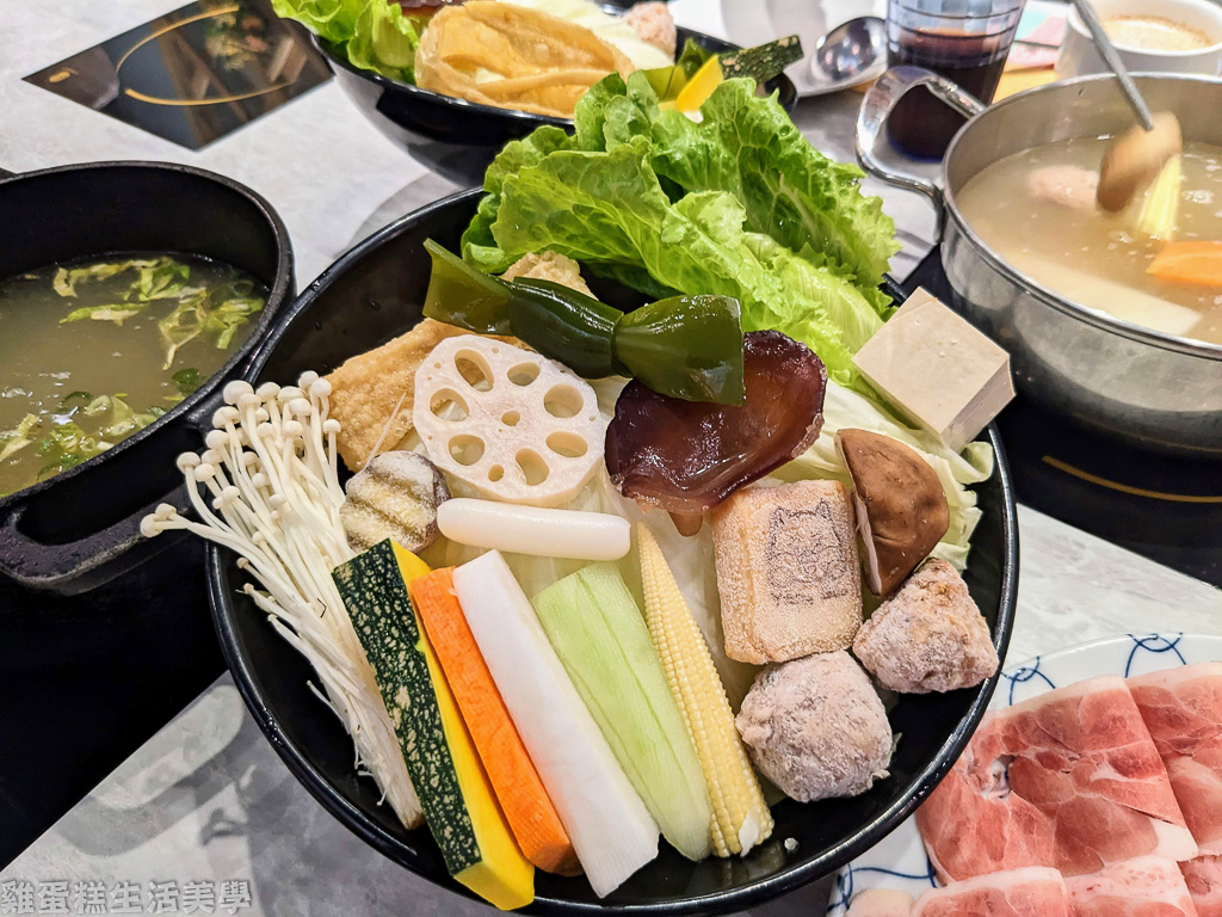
the sliced raw pork located at (1056, 788) camera depth (mm) = 270
the black serving bowl located at (463, 119)/the green vegetable garnish located at (697, 213) farther from lens = black serving bowl
farther target (the enoki mushroom bunch located at (291, 549), the carrot stick located at (493, 726)) = enoki mushroom bunch
camera range to the baby corn located at (703, 707) (mm) = 235
farther from camera (the spot at (763, 435) vs the spot at (71, 73)) = spot at (71, 73)
the enoki mushroom bunch located at (291, 549) distance from the carrot stick located at (493, 726) (mm) = 78
distance from camera to the spot at (574, 326) (mm) = 271
the spot at (275, 127) camera range (mm) = 499
